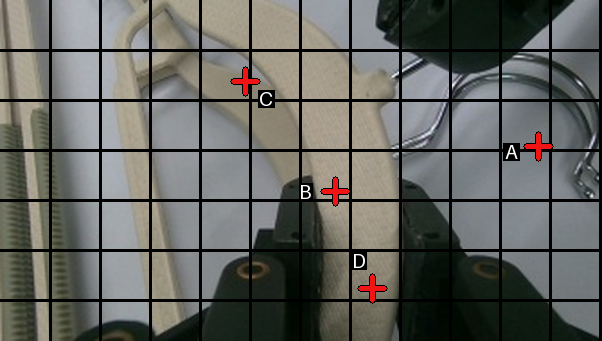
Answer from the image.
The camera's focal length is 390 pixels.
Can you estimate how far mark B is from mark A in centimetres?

about 8.3 cm

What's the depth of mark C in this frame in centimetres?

about 15.0 cm

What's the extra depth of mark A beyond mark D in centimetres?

about 4.8 cm

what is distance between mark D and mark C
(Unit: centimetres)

about 10.0 cm

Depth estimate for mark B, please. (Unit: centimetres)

about 8.1 cm

